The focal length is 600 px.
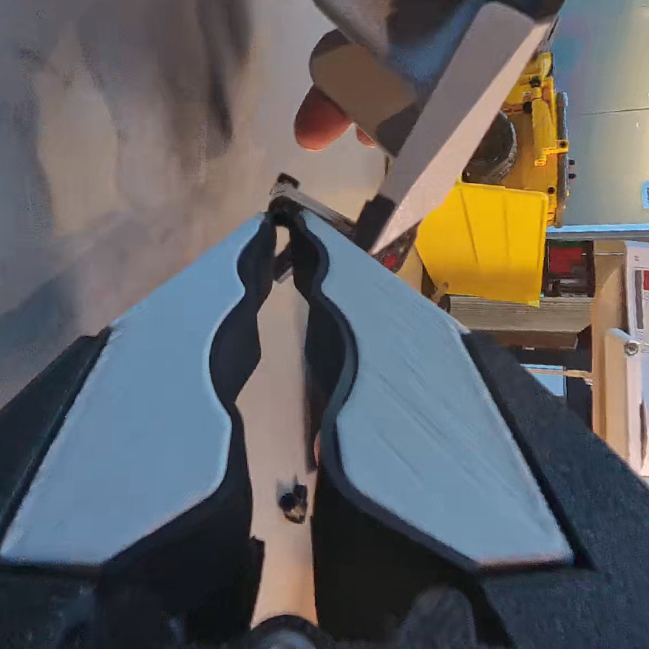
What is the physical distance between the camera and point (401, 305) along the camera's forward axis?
4.09 inches

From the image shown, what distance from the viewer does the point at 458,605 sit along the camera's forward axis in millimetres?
62

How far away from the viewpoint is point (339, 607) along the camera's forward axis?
27.6 centimetres

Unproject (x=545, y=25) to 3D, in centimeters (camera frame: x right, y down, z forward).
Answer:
(4.9, -6.8, 13.2)

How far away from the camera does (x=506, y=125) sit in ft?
1.416

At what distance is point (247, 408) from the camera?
0.207m

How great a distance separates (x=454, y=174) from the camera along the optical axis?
14.9 cm

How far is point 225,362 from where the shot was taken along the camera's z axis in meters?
0.095

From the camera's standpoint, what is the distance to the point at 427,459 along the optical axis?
0.254 ft

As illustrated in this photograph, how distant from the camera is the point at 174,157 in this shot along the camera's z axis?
0.158 metres
